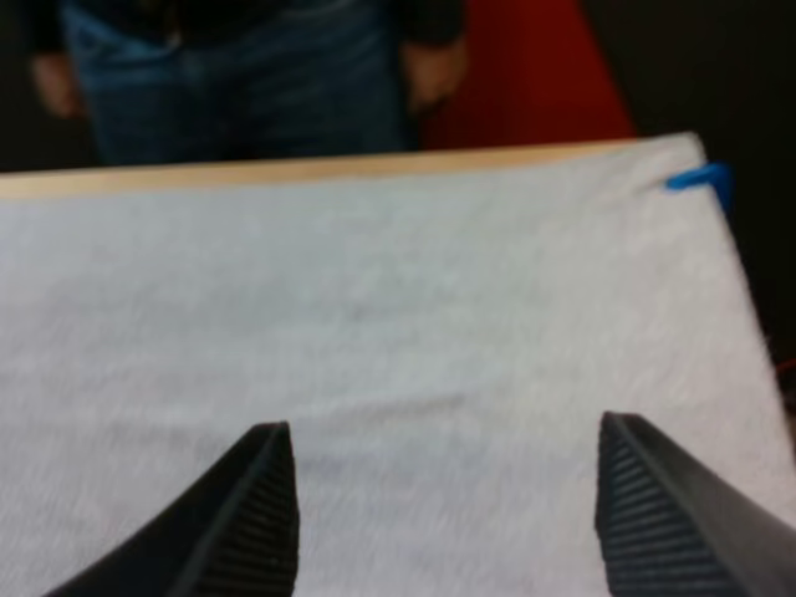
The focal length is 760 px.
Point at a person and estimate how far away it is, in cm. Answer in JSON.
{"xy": [238, 74], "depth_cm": 81.1}
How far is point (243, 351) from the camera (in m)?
0.601
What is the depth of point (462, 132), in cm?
104.1
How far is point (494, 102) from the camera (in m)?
1.037
